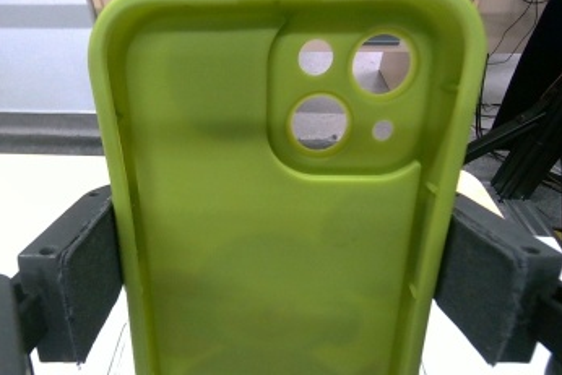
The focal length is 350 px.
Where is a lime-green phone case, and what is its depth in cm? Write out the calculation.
Location: (276, 198)
Edge pixels: (111, 180), (457, 180)
Size in the image = 457 − 111 = 346 px
Physical size ≈ 7.3 cm
Distance from the camera = focal length × physical size / size in the image = 350 × 7.3 / 346 = 7.4 cm
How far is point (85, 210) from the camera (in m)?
0.077
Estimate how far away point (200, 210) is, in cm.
8.3
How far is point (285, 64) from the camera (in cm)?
7.2
